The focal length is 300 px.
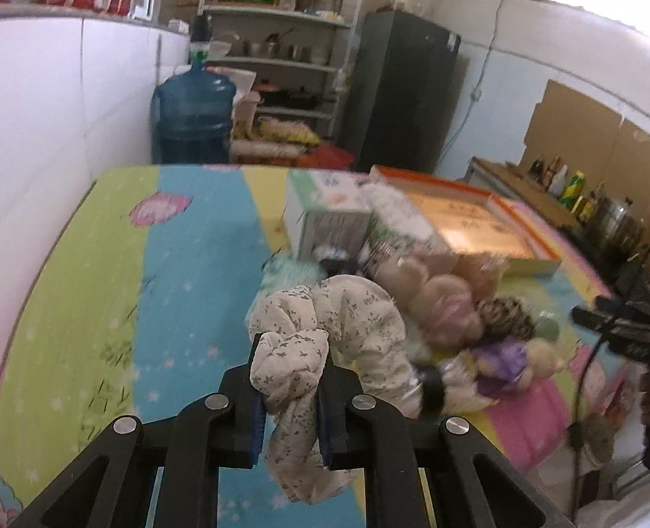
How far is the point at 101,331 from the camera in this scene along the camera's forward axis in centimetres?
18.5

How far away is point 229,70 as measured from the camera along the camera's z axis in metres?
1.07

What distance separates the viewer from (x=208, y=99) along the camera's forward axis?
2.624ft

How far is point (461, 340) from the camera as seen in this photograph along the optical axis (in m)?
0.23

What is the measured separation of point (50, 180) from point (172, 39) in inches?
39.96

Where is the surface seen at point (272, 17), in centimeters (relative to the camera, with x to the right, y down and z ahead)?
(-30.4, -168.3, 153.1)

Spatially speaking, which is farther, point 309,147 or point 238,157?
point 309,147

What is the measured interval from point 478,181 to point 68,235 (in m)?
1.53

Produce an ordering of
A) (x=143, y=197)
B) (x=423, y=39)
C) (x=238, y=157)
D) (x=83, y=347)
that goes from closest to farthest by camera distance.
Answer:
(x=83, y=347) < (x=143, y=197) < (x=238, y=157) < (x=423, y=39)

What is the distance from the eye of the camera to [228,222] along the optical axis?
328mm

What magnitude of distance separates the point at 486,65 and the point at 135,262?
2.38 m

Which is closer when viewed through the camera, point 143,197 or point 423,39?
point 143,197

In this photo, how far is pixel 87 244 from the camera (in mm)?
250

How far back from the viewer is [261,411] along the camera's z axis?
0.260 ft

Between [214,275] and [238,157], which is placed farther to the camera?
[238,157]

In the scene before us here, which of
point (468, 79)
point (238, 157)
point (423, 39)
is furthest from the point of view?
point (468, 79)

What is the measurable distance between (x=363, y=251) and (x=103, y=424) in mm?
246

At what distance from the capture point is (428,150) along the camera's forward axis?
2.18 metres

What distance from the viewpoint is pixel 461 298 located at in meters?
0.22

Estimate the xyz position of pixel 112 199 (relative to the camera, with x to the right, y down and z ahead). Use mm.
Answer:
(-275, -85, 317)

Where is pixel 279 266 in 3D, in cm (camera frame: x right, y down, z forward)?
(-3.8, 0.2, 24.8)

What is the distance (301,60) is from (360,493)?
2.35 meters

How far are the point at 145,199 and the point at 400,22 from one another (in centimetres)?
195.9
